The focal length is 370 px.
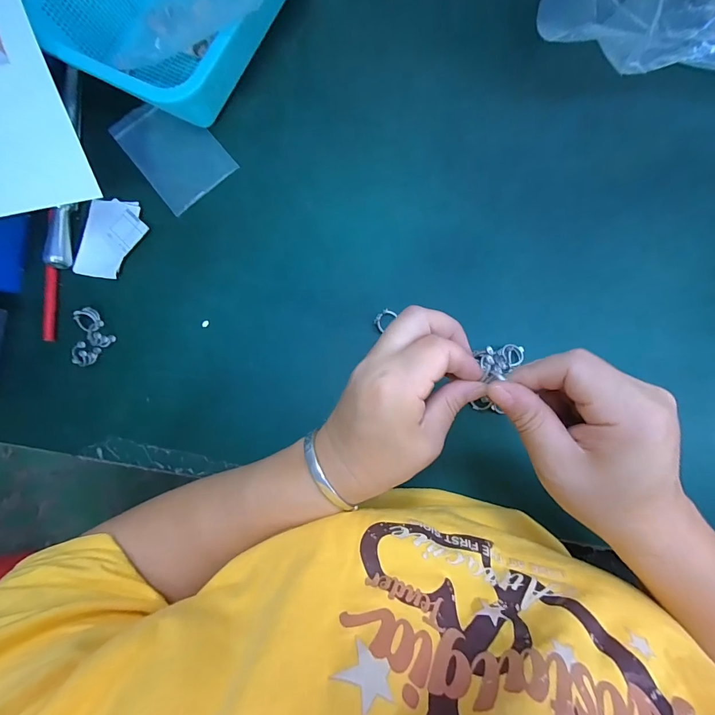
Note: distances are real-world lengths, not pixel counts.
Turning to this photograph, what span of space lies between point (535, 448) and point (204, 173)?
38.2 centimetres

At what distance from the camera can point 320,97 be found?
0.37 meters

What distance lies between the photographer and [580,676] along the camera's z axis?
0.497 ft

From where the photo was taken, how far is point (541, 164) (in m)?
0.35

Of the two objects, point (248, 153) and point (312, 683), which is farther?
point (248, 153)

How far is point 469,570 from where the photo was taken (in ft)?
0.66

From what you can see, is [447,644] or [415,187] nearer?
[447,644]

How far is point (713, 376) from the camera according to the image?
0.32 meters

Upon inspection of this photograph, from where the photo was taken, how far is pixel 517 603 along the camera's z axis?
188mm

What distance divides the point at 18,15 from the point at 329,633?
18.69 inches

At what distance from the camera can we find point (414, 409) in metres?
0.19

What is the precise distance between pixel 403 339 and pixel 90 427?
0.33m

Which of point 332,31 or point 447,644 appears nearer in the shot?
point 447,644

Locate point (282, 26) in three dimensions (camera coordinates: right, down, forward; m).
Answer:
(-0.077, -0.341, 0.379)

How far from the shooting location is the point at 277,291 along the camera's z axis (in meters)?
0.35

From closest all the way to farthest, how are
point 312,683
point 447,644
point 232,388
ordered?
point 312,683 < point 447,644 < point 232,388

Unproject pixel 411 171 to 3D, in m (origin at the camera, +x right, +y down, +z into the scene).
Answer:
(0.053, -0.184, 0.363)

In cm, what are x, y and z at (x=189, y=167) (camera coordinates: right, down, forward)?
(-16.9, -19.2, 37.1)

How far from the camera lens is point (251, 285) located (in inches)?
13.84

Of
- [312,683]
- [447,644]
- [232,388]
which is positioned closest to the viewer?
[312,683]

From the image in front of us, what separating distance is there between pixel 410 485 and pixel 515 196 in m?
0.29

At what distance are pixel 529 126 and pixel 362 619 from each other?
42.1cm

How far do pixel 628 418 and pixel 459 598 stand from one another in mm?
120
